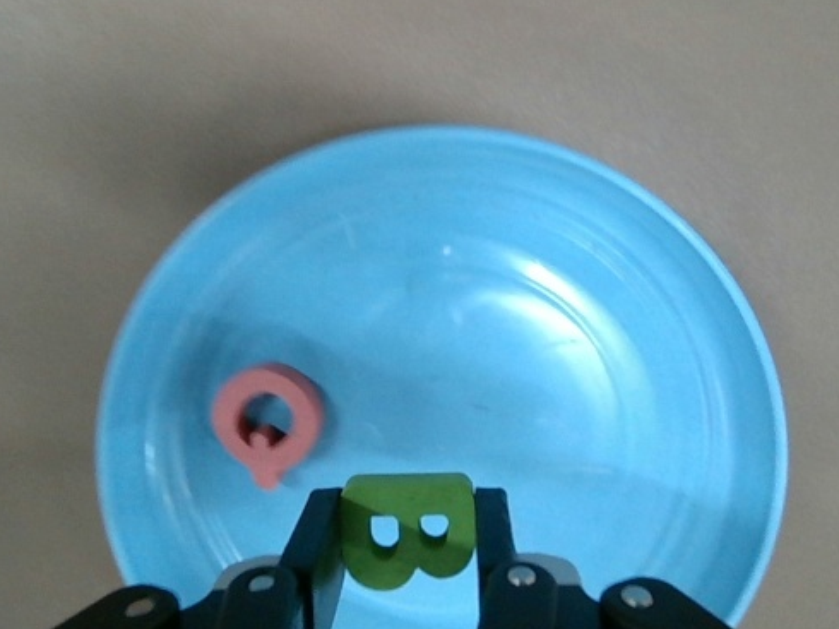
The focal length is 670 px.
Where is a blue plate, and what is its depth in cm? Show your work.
Pixel: (505, 319)
Opposite edges: (111, 357), (777, 381)
Apparent span = √((777 − 111)² + (381 − 357)²) = 666 px
Real span ≈ 18.6 cm
Depth = focal length × real span / apparent span = 670 × 18.6 / 666 = 18.7 cm
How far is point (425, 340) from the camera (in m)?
0.20
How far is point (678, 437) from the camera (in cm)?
19.9
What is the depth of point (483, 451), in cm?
20.6
